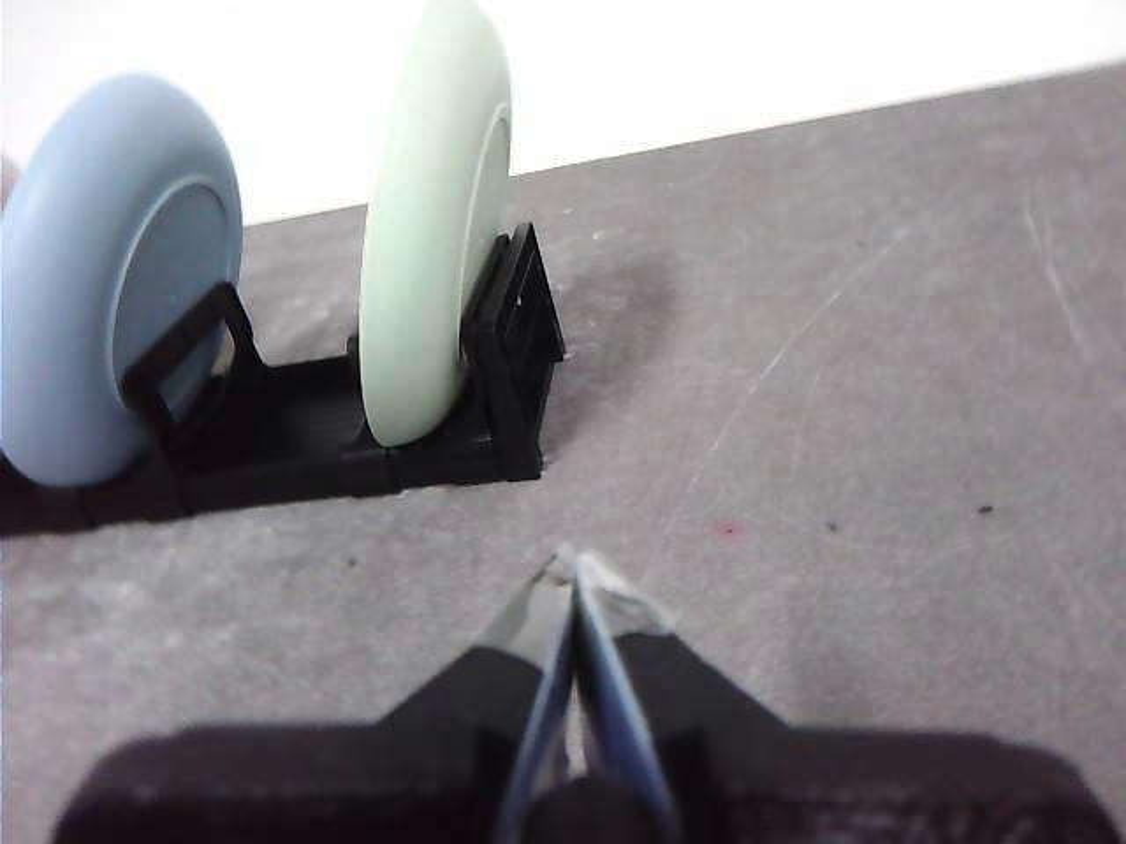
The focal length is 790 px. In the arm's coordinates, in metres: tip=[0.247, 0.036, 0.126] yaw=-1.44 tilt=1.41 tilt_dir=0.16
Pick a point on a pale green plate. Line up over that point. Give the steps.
Pale green plate: pixel (426, 218)
Where the gripper would land: below the picture
Offset right in the picture ≈ -0.049 m
Offset up in the picture ≈ 0.173 m
Picture right, in the arm's axes = (cos(yaw), sin(yaw)) = (cos(-1.44), sin(-1.44)) = (0.130, -0.991)
Picture up, in the arm's axes = (-sin(yaw), cos(yaw)) = (0.991, 0.130)
Move = offset right × picture right + offset up × picture up = -0.049 × (0.130, -0.991) + 0.173 × (0.991, 0.130) = (0.165, 0.071) m
New position = tip + move = (0.247, 0.036) + (0.165, 0.071) = (0.412, 0.107) m
Distance to move = √(0.165² + 0.071²) = 0.180 m
Lined up before the move (within 0.02 m)? 0.180 ≥ 0.02, so no
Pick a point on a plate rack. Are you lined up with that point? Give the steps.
Plate rack: pixel (319, 431)
Where the gripper would land: below the picture
Offset right in the picture ≈ -0.160 m
Offset up in the picture ≈ 0.263 m
Picture right, in the arm's axes = (cos(yaw), sin(yaw)) = (cos(-1.44), sin(-1.44)) = (0.130, -0.991)
Picture up, in the arm's axes = (-sin(yaw), cos(yaw)) = (0.991, 0.130)
Move = offset right × picture right + offset up × picture up = -0.160 × (0.130, -0.991) + 0.263 × (0.991, 0.130) = (0.240, 0.193) m
New position = tip + move = (0.247, 0.036) + (0.240, 0.193) = (0.487, 0.229) m
Distance to move = √(0.240² + 0.193²) = 0.308 m
Lined up (within 0.02 m)? 0.308 ≥ 0.02, so no
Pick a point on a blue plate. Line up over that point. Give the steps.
Blue plate: pixel (111, 283)
Where the gripper would land: below the picture
Offset right in the picture ≈ -0.190 m
Offset up in the picture ≈ 0.205 m
Picture right, in the arm's axes = (cos(yaw), sin(yaw)) = (cos(-1.44), sin(-1.44)) = (0.130, -0.991)
Picture up, in the arm's axes = (-sin(yaw), cos(yaw)) = (0.991, 0.130)
Move = offset right × picture right + offset up × picture up = -0.190 × (0.130, -0.991) + 0.205 × (0.991, 0.130) = (0.178, 0.215) m
New position = tip + move = (0.247, 0.036) + (0.178, 0.215) = (0.425, 0.251) m
Distance to move = √(0.178² + 0.215²) = 0.279 m
Lined up before the move (within 0.02 m)? 0.279 ≥ 0.02, so no
